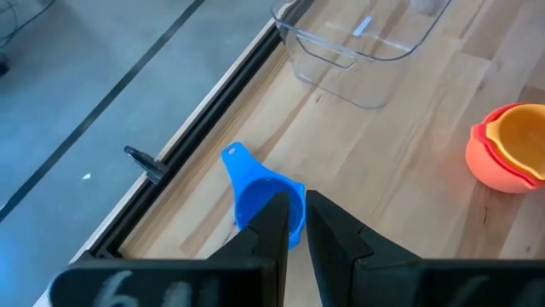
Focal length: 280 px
Query: In a swap of the blue cup at (256,182) and the yellow measuring cup at (515,131), is the yellow measuring cup at (515,131)'s trip across the image toward the right or left?
a) left b) right
Result: a
Query: A mislabeled point sits on the blue cup at (256,182) although it was supposed to mark the yellow measuring cup at (515,131). Is the mistake an offset to the left or right?
a) left b) right
Result: a
